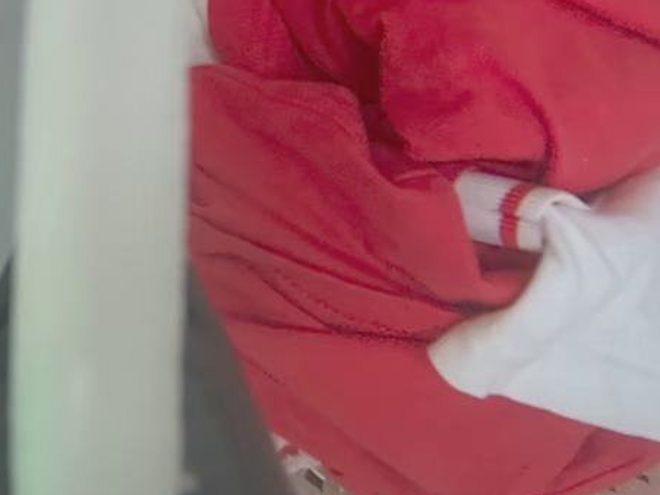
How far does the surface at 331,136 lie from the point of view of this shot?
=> The camera sees the surface at 331,136 at a depth of 20.8 centimetres.
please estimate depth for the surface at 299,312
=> The surface at 299,312 appears at a camera distance of 22.4 centimetres.
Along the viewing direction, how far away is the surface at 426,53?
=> From the lens, the surface at 426,53 is about 20.8 centimetres away.
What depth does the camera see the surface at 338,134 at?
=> The distance from the camera to the surface at 338,134 is 20.7 centimetres.
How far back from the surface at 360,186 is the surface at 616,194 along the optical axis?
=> Depth-wise, the surface at 616,194 exceeds the surface at 360,186 by 3.9 centimetres.
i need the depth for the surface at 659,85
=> The surface at 659,85 is at a depth of 23.6 centimetres.
